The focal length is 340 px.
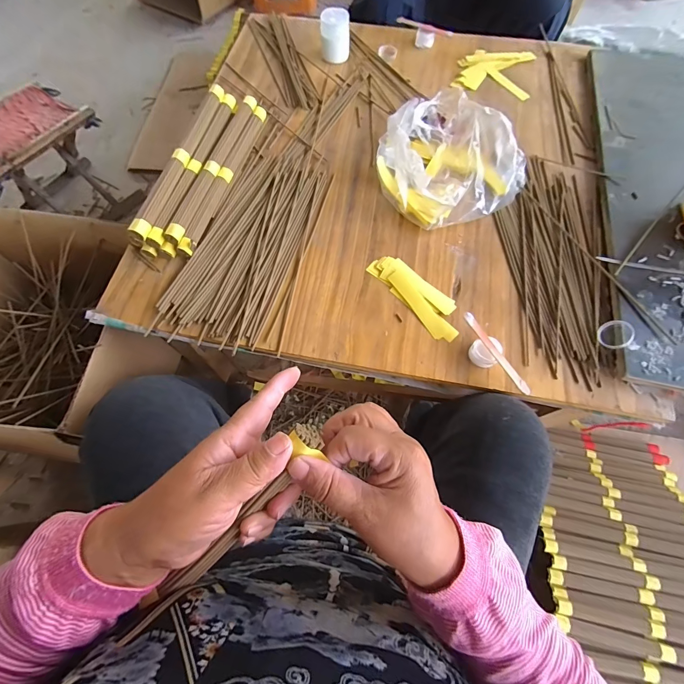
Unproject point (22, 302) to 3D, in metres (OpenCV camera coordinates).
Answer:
(-0.644, -0.080, 0.688)

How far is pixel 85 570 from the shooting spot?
0.634ft

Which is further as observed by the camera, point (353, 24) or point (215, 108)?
point (353, 24)

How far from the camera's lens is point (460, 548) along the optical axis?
0.212 m

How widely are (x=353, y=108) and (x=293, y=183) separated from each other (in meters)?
0.216

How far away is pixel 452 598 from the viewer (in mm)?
203

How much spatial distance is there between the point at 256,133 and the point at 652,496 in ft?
3.420

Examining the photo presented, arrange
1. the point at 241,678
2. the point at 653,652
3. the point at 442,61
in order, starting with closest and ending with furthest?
the point at 241,678, the point at 653,652, the point at 442,61

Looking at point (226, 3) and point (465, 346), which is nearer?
point (465, 346)

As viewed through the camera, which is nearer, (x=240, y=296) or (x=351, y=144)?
(x=240, y=296)

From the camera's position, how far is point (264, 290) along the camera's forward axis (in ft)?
1.592

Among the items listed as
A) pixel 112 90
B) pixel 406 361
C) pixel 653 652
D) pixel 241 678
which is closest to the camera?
pixel 241 678

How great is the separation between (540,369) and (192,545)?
1.425 ft

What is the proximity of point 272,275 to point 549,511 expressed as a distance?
25.91 inches

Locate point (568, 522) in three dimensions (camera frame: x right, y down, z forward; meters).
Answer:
(0.435, 0.347, 0.658)

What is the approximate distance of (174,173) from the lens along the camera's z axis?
0.510 m

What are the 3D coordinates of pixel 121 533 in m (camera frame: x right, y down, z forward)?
(-0.126, 0.109, 0.195)

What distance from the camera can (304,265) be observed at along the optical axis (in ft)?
1.661

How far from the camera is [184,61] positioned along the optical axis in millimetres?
1360

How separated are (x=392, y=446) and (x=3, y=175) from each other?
1.122 m

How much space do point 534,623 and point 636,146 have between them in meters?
0.737

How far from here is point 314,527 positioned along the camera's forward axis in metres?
0.384

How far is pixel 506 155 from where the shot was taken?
0.530 m
